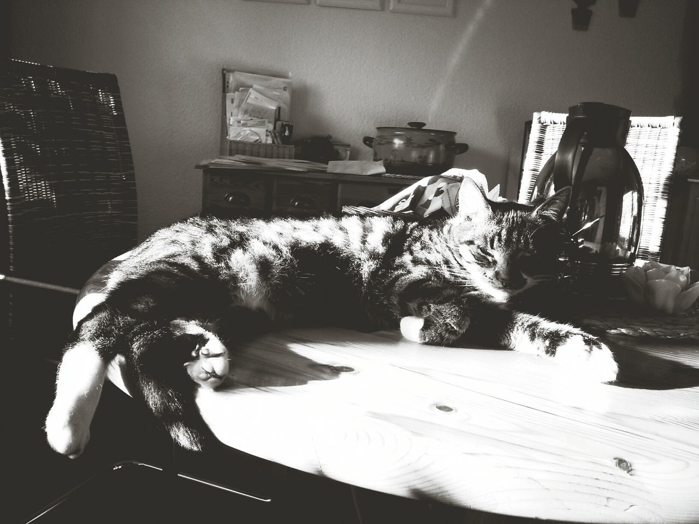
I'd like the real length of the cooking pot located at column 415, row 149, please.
0.30 metres
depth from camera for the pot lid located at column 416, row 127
2.03 metres
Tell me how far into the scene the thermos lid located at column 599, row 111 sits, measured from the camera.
0.97 metres
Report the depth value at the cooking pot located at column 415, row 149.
1.98 metres
